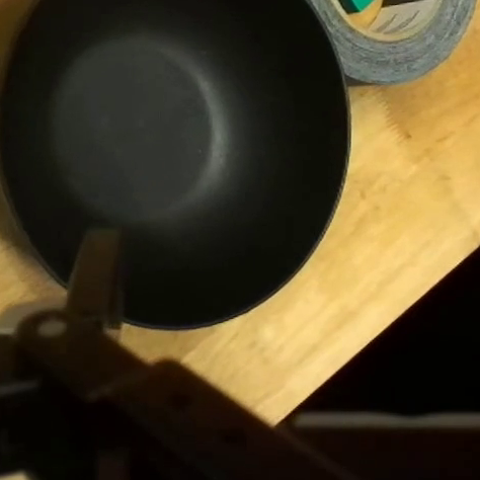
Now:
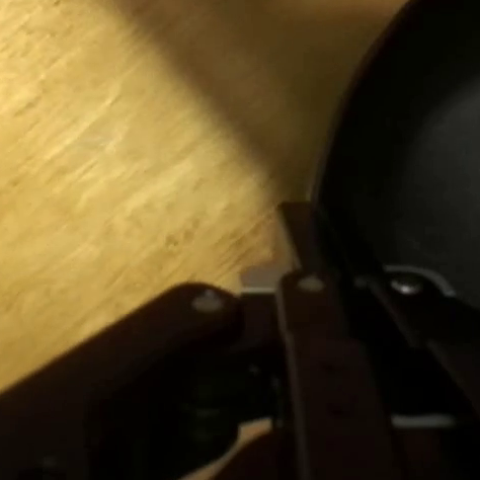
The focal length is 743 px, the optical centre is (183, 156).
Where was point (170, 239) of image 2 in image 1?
out of view
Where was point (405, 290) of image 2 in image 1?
on the gripper
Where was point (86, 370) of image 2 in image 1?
on the gripper
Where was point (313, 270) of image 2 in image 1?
on the gripper
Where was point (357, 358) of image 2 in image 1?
on the gripper
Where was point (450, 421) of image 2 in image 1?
on the gripper
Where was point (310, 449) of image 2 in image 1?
on the gripper
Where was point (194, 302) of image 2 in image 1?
on the gripper
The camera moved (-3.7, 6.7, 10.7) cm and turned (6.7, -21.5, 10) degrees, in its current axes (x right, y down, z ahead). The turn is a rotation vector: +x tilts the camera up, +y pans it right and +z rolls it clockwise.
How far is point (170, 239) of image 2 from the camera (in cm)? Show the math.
In image 1: out of view, so can't triangulate
Depth by eye ≈ 23.9 cm
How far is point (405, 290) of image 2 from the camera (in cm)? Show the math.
In image 1: it moves with the camera, so can't triangulate
Depth by eye ≈ 12.8 cm
